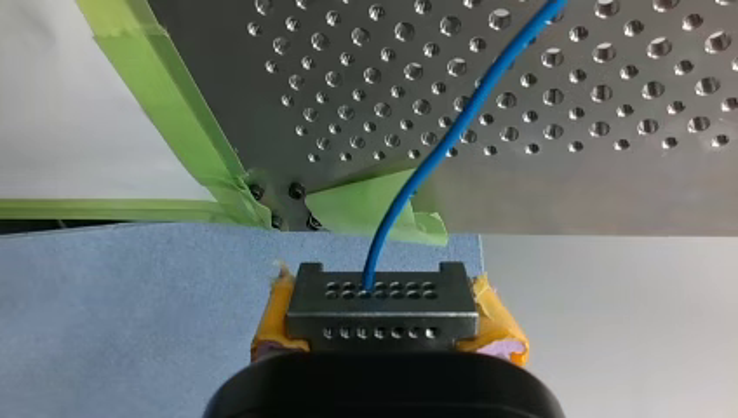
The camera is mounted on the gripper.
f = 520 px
The camera depth at point [430, 35] is 23.0 centimetres.
The photo places point [700, 77] at a depth of 21.7 centimetres.
Looking through the camera, point [234, 182] is about 34.4 centimetres away.
The distance between the camera and point [67, 239] comes out to 44.5 centimetres.
The distance between the lens and point [352, 35] is 23.8 centimetres.
